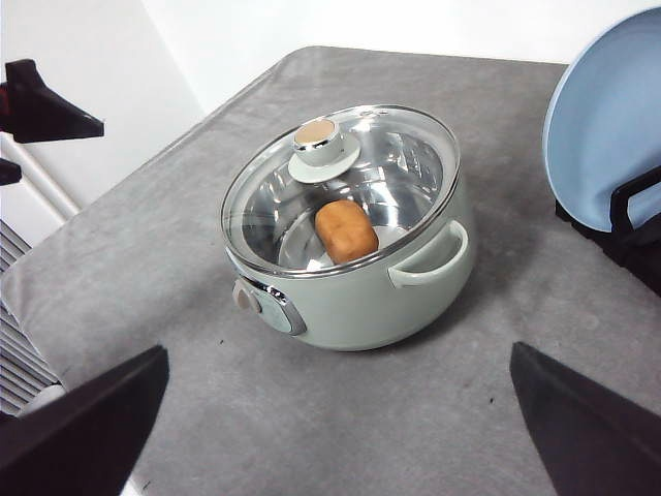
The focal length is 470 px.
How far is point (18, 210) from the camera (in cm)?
133.3
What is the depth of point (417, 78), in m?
0.815
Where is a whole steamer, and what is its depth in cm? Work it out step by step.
Pixel: (356, 308)
Endpoints: (228, 254), (469, 206)
Apparent size = sqrt((469 - 228)^2 + (254 - 206)^2) = 246 px
Real size ≈ 22.7 cm
Depth = focal length * real size / apparent size = 470 * 22.7 / 246 = 43.4 cm
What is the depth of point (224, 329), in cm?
55.1
